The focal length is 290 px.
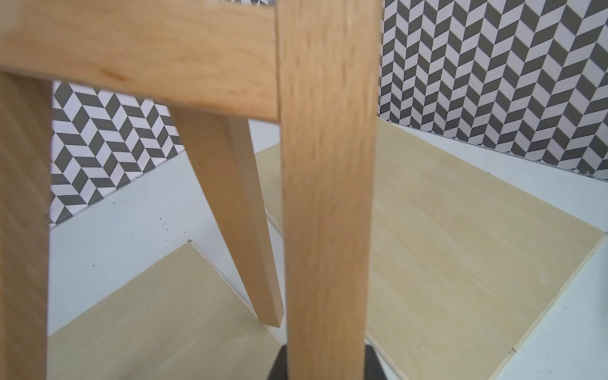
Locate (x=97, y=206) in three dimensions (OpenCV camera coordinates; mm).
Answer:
(-333, 25, 462)

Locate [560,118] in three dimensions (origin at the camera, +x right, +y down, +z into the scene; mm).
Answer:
(424, -112, 478)

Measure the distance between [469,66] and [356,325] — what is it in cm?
59.4

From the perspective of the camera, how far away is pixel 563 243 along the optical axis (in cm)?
31.8

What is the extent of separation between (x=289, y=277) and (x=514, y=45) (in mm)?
582

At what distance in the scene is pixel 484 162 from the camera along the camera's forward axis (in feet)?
1.339

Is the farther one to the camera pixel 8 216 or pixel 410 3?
pixel 410 3

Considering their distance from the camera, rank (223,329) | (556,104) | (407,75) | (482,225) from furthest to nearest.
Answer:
1. (407,75)
2. (556,104)
3. (482,225)
4. (223,329)

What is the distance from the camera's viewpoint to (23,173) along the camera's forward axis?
0.230 feet

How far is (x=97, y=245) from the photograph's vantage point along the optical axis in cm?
40.0

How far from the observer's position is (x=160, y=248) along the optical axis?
0.384 meters

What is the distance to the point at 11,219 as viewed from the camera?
0.070 metres

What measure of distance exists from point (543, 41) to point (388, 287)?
442mm

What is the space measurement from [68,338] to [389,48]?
67.3 cm

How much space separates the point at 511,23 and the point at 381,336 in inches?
19.25

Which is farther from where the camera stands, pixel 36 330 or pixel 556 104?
pixel 556 104

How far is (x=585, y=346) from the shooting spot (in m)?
0.260

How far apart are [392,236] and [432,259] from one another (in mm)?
47

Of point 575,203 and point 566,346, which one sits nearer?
point 566,346

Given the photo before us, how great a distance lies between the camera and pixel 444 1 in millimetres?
489

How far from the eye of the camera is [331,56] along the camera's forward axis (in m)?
0.049

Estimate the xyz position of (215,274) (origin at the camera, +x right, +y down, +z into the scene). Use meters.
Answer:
(-0.104, 0.094, 0.345)

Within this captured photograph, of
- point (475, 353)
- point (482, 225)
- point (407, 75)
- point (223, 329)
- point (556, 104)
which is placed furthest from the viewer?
point (407, 75)
